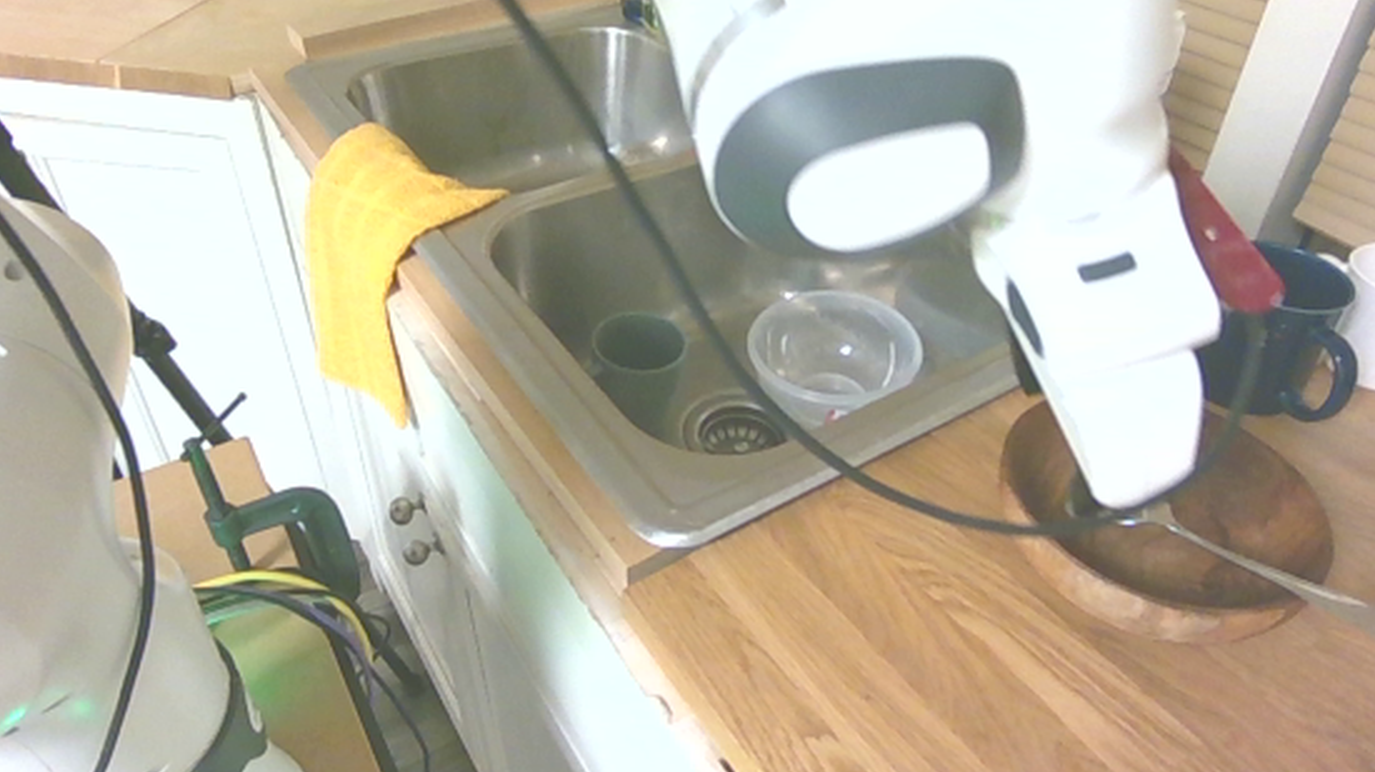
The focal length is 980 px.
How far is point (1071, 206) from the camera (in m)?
0.37
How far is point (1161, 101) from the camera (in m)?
0.36
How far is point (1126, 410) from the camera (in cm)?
37.4
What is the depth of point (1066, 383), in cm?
37.7
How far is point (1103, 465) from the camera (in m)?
0.39
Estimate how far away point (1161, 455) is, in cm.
38.7
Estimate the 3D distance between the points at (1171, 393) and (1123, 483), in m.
0.05
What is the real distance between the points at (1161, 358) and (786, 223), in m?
0.15
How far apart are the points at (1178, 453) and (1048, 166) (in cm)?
12.9
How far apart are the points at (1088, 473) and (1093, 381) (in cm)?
4.5
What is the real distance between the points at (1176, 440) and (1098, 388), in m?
0.04
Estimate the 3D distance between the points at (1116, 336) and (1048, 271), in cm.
3.5
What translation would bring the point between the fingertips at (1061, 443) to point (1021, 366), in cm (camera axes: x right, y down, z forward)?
-1.7, -4.2, 1.3
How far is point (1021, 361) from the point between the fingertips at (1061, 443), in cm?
5.0
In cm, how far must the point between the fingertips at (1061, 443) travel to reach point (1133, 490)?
14.7
